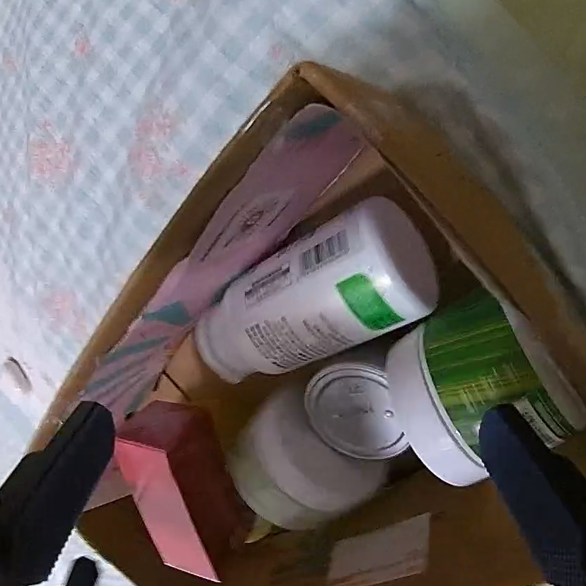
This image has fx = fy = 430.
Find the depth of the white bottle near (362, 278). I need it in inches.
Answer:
5.9 in.
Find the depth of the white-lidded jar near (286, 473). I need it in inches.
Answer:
7.2 in.
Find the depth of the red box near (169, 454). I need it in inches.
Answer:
7.4 in.
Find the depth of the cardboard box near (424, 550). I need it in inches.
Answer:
6.3 in.
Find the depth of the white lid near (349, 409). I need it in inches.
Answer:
7.1 in.
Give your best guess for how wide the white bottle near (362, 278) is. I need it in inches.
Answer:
1.8 in.
